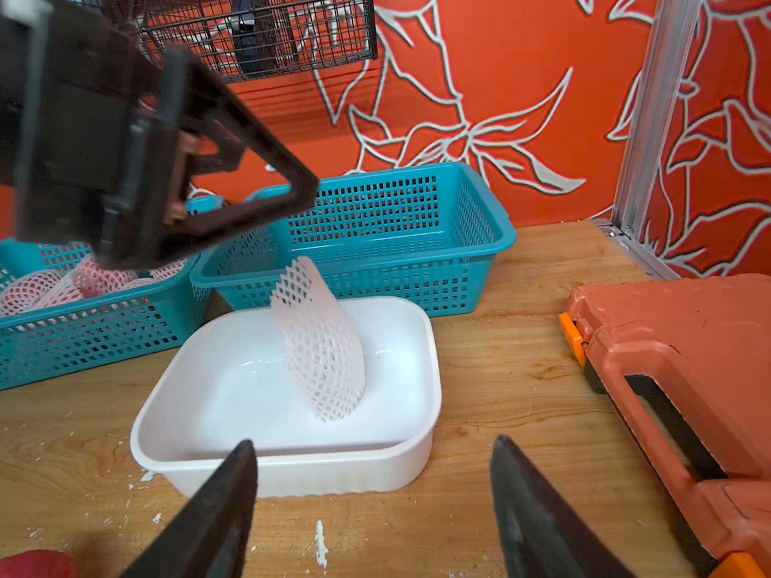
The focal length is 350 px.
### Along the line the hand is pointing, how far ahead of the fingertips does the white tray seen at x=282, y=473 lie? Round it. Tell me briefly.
0.09 meters more.

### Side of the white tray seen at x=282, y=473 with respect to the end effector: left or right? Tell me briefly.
Should be left.

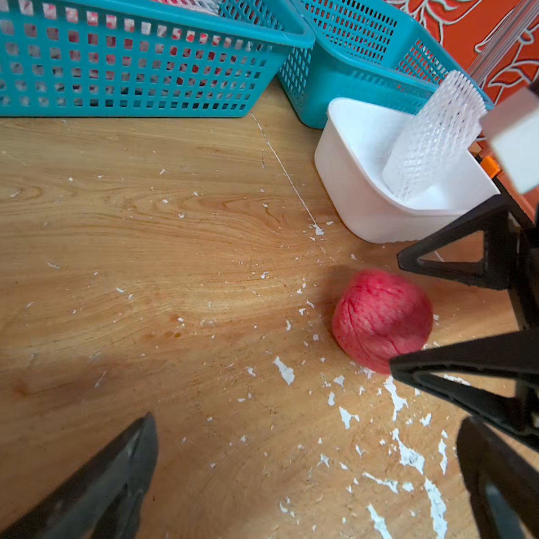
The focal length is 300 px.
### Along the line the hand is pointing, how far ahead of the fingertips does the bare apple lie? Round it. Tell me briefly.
0.11 meters more.

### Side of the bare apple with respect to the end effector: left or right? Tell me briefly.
Should be right.

